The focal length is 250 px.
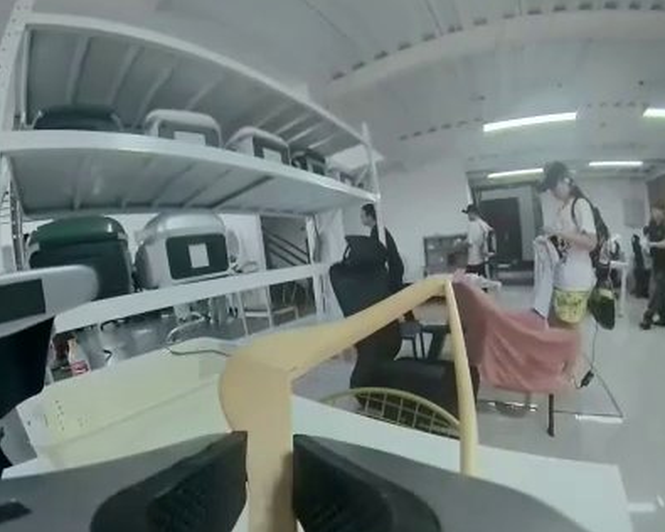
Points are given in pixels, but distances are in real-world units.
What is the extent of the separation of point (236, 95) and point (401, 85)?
94.19 inches

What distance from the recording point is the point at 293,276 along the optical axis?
3.238ft

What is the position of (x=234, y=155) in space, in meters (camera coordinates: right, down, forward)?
(-0.312, -0.382, 0.800)

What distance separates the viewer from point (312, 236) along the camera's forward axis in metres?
2.186

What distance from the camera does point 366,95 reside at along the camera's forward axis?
2.807 meters

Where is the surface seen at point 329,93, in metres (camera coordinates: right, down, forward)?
(0.028, -1.810, 2.517)

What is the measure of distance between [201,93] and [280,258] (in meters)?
3.981

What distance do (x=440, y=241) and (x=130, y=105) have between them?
510.5cm

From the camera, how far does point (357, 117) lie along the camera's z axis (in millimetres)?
3279

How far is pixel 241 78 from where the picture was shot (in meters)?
0.912

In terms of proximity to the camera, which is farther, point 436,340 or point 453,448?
point 436,340

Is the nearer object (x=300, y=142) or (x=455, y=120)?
(x=300, y=142)

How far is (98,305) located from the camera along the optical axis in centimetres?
41.1

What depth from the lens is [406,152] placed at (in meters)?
4.586

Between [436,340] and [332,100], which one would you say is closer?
[436,340]

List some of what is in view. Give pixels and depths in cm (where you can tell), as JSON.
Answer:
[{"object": "hanger", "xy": [276, 430]}, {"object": "cream container", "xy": [135, 403], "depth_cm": 35.4}]

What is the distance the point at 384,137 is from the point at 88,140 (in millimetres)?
4216

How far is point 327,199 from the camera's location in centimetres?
162.5
